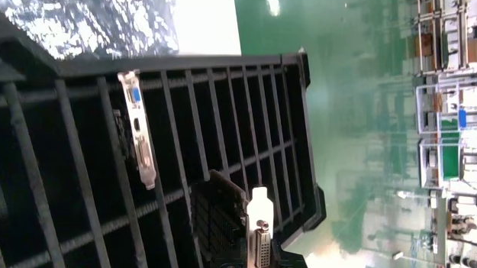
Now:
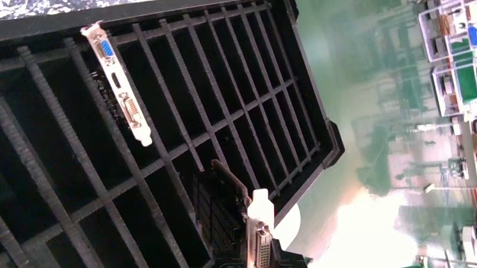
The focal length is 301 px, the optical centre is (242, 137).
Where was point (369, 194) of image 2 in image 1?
[339, 249]
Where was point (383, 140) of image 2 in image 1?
[363, 198]
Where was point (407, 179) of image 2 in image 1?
[378, 241]
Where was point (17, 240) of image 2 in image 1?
[5, 264]
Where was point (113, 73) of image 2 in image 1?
[136, 118]
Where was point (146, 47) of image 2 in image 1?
[168, 94]
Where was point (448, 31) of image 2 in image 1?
[440, 108]
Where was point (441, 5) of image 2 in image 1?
[438, 84]
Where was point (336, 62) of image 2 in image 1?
[332, 115]
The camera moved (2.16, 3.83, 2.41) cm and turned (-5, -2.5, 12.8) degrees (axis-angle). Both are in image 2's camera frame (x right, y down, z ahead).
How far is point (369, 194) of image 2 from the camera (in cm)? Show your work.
In image 1: (339, 249)
Lens distortion: small
Corrected for the turn = (339, 249) rotated by (5, 2.5, -12.8) degrees = (370, 197)
Parallax in y = 197 − 194 = 3 px, too small to triangulate
Estimated depth ≈ 296.8 cm
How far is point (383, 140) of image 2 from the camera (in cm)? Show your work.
In image 1: (363, 198)
Lens distortion: small
Corrected for the turn = (363, 198) rotated by (5, 2.5, -12.8) degrees = (385, 142)
Parallax in x = 385 − 383 = 2 px, too small to triangulate
Estimated depth ≈ 346.6 cm
